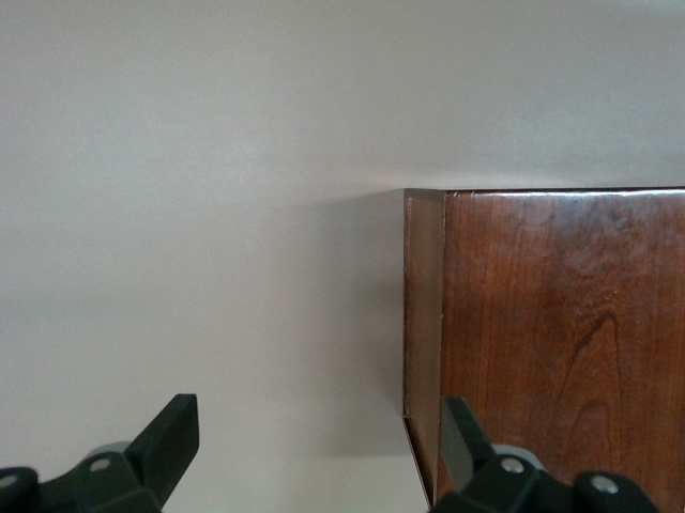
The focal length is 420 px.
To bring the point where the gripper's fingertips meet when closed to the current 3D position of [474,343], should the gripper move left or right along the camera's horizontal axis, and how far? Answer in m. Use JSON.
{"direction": "right", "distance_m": 0.131}

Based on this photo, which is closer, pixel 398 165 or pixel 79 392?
pixel 398 165

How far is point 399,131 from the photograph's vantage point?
1.830 feet

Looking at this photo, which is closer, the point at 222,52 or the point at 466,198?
the point at 466,198

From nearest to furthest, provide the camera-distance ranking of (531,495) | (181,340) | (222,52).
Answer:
(531,495)
(222,52)
(181,340)

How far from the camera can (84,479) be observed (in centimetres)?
9.9

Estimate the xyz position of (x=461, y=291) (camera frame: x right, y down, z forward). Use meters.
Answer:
(0.105, 0.027, 0.377)

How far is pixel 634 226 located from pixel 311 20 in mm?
442

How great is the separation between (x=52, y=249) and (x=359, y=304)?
43.6 cm

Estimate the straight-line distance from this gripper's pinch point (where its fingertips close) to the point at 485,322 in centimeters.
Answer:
26.0

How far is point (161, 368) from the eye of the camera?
1.995ft

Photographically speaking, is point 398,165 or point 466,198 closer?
point 466,198

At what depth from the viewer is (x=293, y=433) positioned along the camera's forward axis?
0.631 m

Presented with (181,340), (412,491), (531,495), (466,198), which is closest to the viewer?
(531,495)

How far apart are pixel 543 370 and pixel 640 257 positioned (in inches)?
5.37

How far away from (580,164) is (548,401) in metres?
0.346

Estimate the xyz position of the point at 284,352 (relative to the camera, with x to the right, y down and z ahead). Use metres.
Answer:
(-0.090, 0.134, 0.608)

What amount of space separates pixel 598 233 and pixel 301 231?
357 millimetres

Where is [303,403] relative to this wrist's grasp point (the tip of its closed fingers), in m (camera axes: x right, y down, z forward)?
(-0.053, 0.152, 0.458)

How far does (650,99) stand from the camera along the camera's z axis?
0.559 metres

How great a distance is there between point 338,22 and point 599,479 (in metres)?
0.569

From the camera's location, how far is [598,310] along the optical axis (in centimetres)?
38.4

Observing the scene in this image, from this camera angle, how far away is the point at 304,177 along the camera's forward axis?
566 mm

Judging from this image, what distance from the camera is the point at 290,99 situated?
1.796ft

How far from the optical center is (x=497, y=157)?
0.567 m

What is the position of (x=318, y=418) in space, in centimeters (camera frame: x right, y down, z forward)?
(-4.2, 23.9, 62.7)

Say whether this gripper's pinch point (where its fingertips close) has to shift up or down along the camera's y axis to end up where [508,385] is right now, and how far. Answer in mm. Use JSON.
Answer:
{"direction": "down", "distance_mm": 57}
